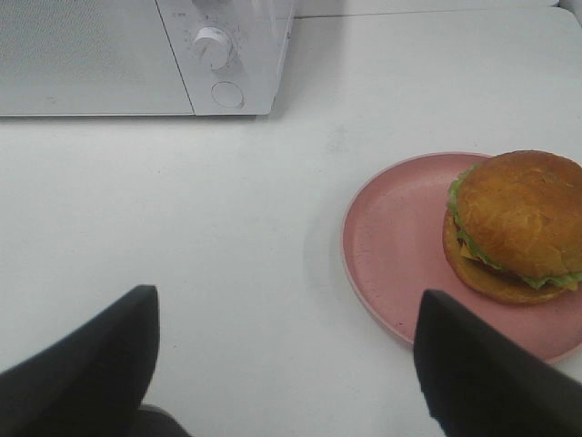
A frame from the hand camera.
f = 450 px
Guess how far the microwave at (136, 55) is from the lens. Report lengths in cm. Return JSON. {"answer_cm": 47.8}
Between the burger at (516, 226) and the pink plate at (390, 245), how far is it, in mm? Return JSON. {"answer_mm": 128}
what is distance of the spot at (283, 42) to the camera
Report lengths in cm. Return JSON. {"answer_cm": 56.7}
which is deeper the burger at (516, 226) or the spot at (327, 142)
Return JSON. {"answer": "spot at (327, 142)"}
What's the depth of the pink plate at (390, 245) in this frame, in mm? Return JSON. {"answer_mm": 408}
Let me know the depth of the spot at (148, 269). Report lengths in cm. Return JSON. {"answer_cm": 42.4}
